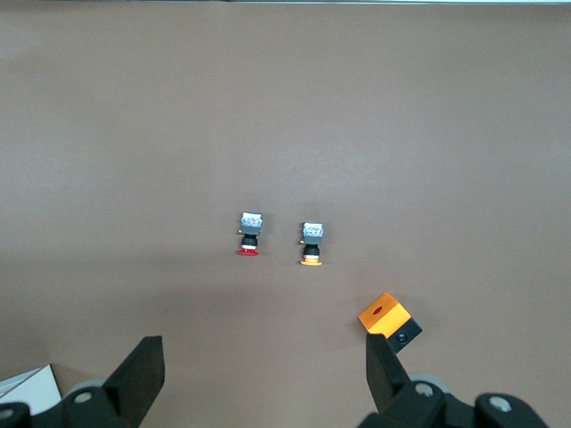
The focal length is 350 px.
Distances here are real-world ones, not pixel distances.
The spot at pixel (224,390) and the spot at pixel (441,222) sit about 522 mm from each other.
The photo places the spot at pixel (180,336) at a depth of 648 mm.
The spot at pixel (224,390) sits 654 mm from the camera.
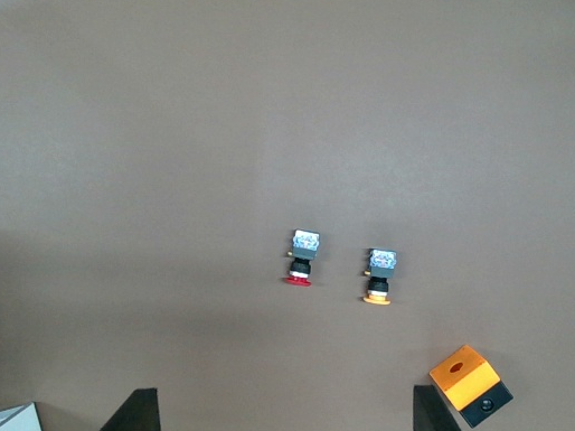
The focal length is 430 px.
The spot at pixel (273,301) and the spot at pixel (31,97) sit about 451 mm from each other.
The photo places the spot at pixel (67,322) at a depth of 645 mm.
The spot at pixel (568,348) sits 614 mm from the camera.
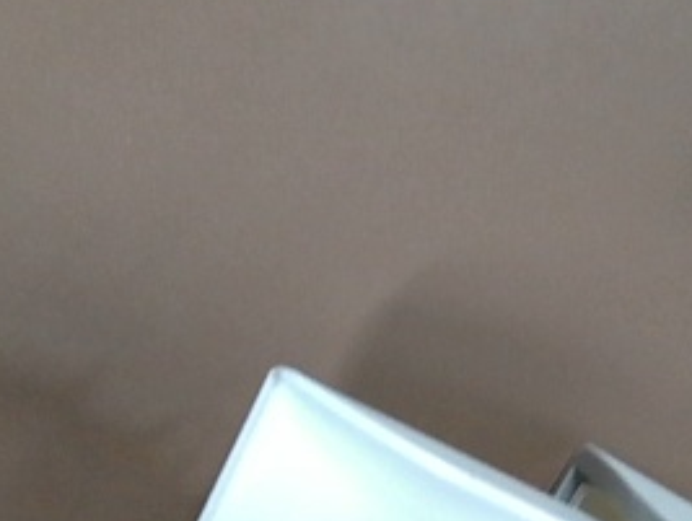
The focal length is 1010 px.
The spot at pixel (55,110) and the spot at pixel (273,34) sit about 111 mm from each other.
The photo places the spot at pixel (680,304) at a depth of 500 mm.
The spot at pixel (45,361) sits 509 mm from the camera.
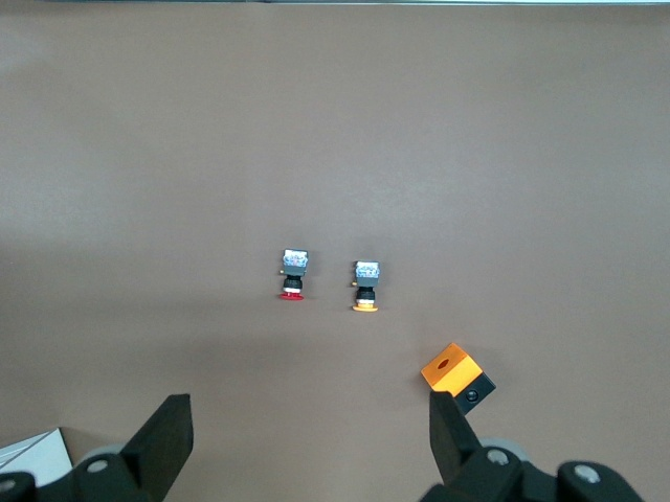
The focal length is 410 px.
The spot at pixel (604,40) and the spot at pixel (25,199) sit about 953 mm from each other.
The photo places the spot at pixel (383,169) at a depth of 642 mm.
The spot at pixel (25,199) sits 631 mm from the camera.
